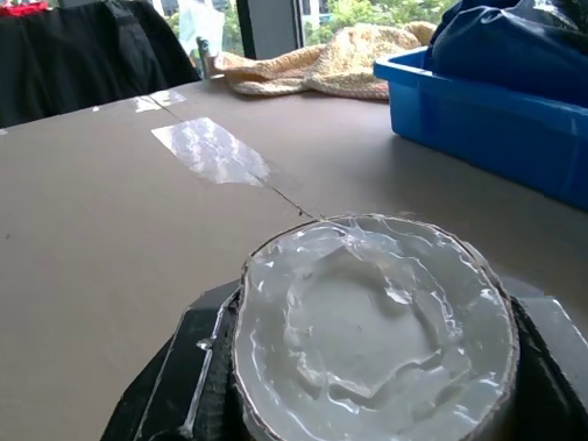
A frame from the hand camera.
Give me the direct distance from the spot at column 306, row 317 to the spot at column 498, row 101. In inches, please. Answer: 10.0 in.
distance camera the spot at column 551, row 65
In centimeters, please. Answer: 26.2 cm.
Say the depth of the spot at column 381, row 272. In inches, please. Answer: 3.1 in.
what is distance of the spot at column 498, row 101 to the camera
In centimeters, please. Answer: 27.7 cm.
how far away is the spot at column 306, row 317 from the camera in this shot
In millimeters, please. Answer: 75 mm.
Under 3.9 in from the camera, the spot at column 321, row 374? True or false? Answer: True.
